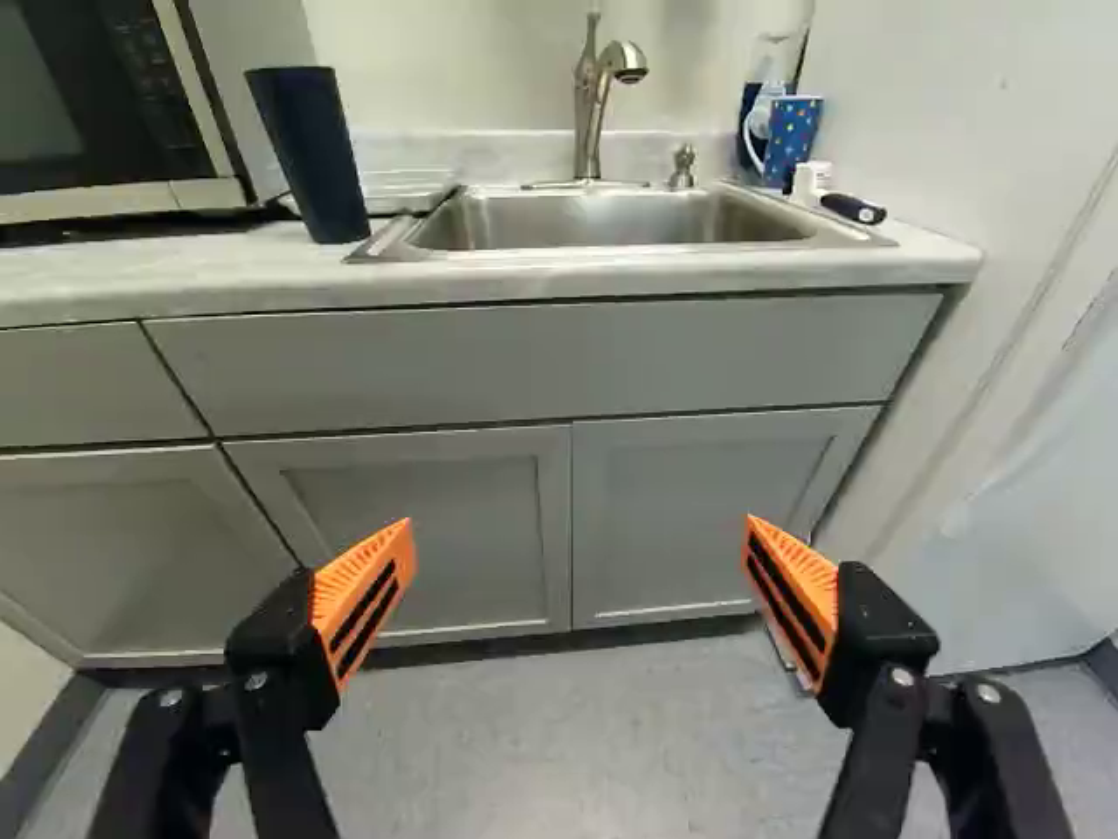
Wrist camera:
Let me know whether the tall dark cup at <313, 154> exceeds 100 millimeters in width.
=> no
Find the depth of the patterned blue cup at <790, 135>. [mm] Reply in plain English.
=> Roughly 757 millimeters.
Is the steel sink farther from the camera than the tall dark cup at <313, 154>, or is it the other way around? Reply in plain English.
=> That would be the steel sink.
